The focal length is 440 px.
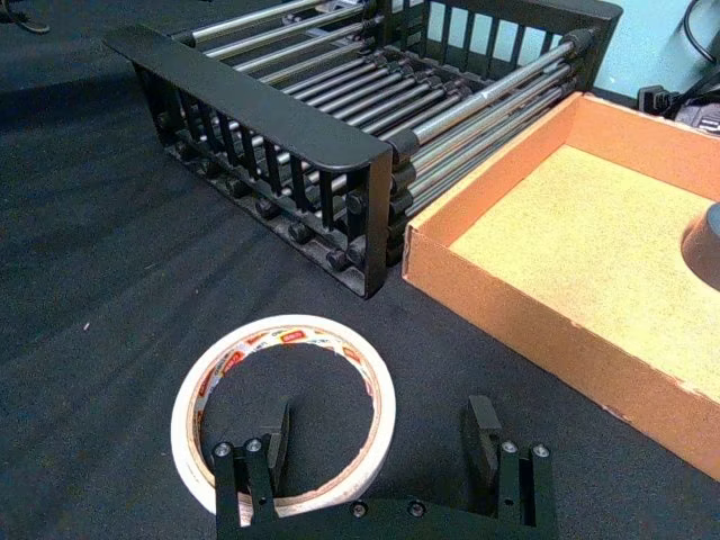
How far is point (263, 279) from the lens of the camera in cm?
24.7

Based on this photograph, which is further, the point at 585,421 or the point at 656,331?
the point at 656,331

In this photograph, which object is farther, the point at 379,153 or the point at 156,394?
the point at 156,394

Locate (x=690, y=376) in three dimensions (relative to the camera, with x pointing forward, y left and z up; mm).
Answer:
(202, -151, -46)

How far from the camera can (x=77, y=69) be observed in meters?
0.446

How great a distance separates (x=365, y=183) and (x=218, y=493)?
0.416ft

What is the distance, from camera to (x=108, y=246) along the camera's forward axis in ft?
0.871

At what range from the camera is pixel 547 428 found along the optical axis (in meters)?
0.187

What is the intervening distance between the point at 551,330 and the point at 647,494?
7.0 centimetres

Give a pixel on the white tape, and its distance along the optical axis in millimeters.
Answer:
(384, 407), 181 millimeters

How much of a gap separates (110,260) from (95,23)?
17.97 inches

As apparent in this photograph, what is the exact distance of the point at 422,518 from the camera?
11.8cm

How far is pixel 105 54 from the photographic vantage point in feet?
1.558

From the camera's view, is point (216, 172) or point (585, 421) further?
point (216, 172)

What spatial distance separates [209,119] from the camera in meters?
0.291

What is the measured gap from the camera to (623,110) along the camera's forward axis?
30.2cm

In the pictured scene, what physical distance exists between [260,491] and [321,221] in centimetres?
14.5

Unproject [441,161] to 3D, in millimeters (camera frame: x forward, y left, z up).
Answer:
(237, -42, 62)
